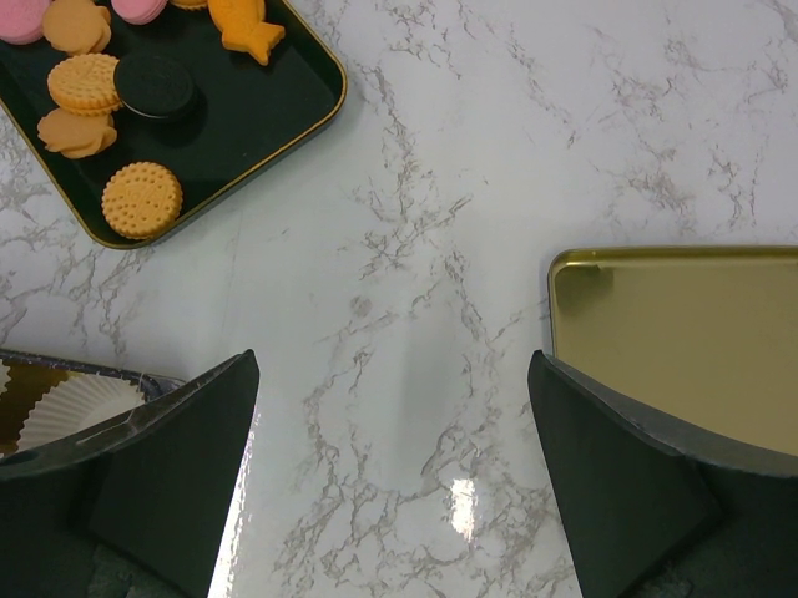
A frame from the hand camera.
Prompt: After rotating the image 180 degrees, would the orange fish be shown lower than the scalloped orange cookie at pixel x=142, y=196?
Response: yes

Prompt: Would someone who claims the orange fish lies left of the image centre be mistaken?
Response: no

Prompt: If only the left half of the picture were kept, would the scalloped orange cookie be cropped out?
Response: no

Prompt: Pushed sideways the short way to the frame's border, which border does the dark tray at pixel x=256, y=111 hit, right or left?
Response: left

